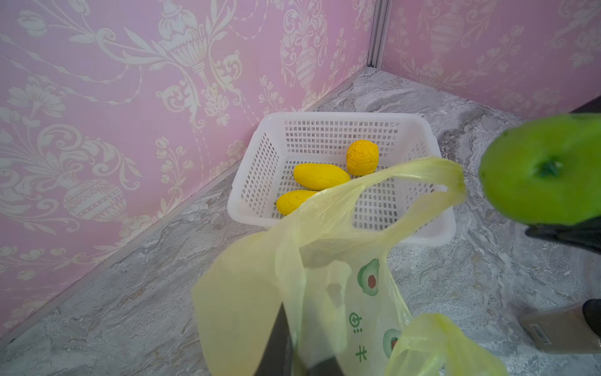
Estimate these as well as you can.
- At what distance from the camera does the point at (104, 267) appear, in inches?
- 17.2 in
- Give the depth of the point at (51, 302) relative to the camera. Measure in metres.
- 0.410 m
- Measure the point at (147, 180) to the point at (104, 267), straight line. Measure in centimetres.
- 19.0 cm
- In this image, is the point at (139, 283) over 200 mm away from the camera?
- Yes
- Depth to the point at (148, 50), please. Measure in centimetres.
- 33.8 cm
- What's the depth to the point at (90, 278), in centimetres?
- 42.7 cm
